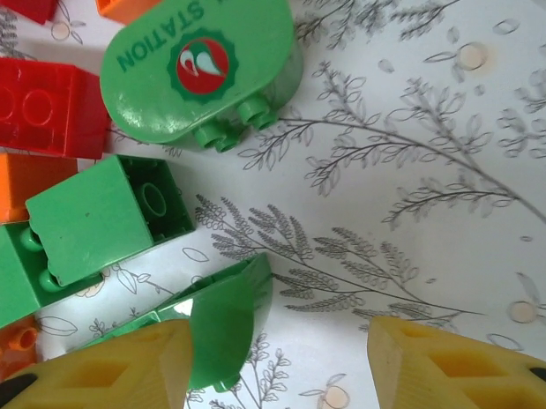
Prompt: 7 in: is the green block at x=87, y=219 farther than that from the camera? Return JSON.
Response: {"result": false}

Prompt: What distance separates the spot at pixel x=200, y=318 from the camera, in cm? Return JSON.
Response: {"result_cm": 10.4}

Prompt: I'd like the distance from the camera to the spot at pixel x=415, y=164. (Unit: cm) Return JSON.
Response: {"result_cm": 12.1}

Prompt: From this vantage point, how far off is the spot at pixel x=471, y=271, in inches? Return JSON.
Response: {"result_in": 4.7}

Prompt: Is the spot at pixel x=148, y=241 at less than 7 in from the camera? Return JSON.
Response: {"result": true}

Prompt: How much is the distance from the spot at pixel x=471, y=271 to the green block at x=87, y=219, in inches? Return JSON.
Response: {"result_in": 5.2}

